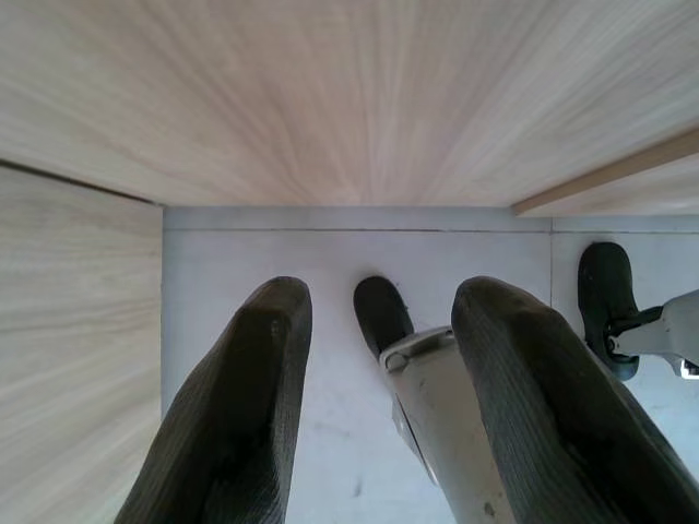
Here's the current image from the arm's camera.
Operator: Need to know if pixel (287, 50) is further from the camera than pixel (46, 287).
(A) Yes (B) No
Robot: B
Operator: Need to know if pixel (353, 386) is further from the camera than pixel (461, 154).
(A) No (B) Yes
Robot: B
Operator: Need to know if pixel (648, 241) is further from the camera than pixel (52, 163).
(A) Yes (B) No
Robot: A
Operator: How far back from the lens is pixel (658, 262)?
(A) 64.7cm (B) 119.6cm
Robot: A
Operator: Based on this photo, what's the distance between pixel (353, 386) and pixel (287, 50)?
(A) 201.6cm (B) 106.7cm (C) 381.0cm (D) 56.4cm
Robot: D
